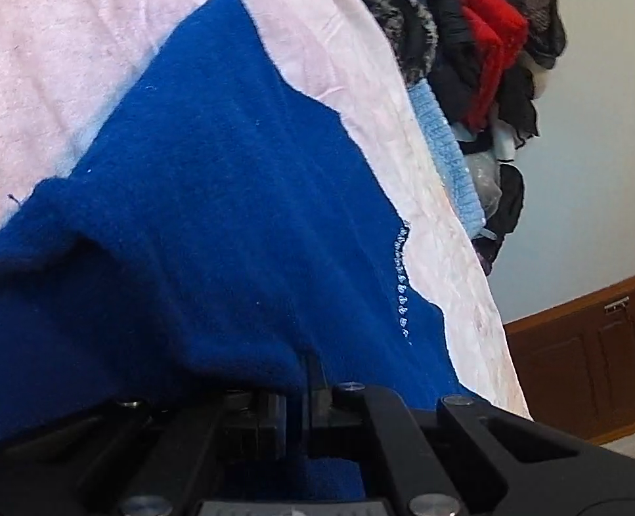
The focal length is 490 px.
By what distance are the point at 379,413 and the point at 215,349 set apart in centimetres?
4.2

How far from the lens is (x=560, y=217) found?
194.2 centimetres

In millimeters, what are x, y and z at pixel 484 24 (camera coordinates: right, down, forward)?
(522, -713, 1351)

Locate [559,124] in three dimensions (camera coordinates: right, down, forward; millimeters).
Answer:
(1010, -547, 1842)

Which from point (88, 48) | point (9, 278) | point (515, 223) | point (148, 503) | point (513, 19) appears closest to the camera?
point (148, 503)

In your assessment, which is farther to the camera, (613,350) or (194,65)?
(613,350)

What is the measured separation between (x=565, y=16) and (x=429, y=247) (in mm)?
1894

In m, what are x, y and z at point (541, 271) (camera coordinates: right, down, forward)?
(0.987, 0.062, 2.037)

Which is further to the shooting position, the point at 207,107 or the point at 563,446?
the point at 207,107

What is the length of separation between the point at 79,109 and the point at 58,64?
1.7 cm

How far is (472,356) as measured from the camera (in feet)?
1.55

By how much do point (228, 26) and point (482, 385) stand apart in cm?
41.8

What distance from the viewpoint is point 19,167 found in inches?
4.23

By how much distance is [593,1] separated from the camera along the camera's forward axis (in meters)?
1.69

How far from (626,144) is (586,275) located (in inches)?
23.76

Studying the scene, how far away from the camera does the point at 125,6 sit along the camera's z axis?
0.16 metres

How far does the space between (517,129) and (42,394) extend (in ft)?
5.85

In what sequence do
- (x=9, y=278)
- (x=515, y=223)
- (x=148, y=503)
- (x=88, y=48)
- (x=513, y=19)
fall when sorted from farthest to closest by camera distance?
(x=515, y=223), (x=513, y=19), (x=88, y=48), (x=9, y=278), (x=148, y=503)

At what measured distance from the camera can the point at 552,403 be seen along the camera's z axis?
84.33 inches

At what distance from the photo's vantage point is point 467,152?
5.482 ft

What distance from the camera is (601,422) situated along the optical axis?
2117 mm

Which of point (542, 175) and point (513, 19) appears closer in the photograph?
point (513, 19)

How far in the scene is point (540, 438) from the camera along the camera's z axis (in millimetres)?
79
